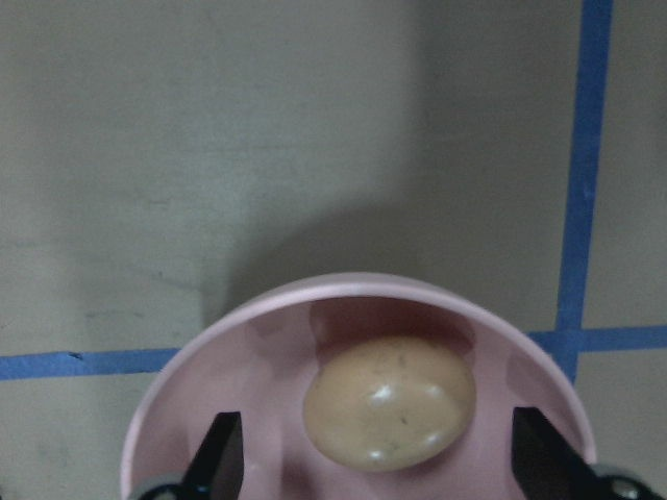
(1) Would you say the egg is wider than 100 mm?
1) Yes
2) No
Solution: 2
(2) The egg is how far from the camera?
1) 159 mm
2) 88 mm
3) 287 mm
Solution: 1
